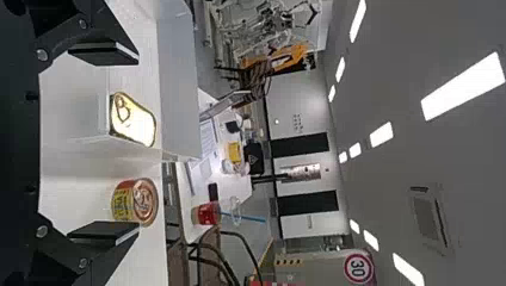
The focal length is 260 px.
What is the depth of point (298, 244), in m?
8.832
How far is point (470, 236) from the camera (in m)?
2.666
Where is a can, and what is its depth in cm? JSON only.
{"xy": [134, 201], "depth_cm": 37.5}
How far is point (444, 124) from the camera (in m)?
2.841
